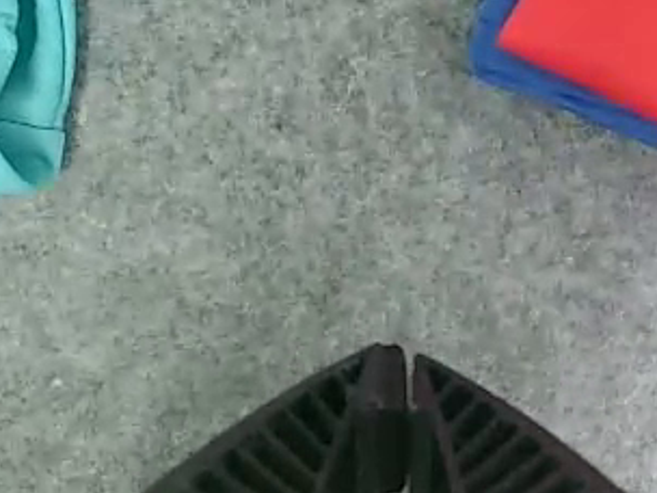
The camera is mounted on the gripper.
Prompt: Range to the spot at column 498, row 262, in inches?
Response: The depth is 10.1 in.

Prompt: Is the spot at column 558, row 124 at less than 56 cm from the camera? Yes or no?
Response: Yes

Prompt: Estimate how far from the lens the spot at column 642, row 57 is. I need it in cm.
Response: Somewhere near 20.7 cm.

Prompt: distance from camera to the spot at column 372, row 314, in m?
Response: 0.259 m or so.

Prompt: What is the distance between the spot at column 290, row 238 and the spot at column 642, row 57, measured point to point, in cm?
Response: They're about 10.0 cm apart.

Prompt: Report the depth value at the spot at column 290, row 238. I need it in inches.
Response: Close to 10.0 in.

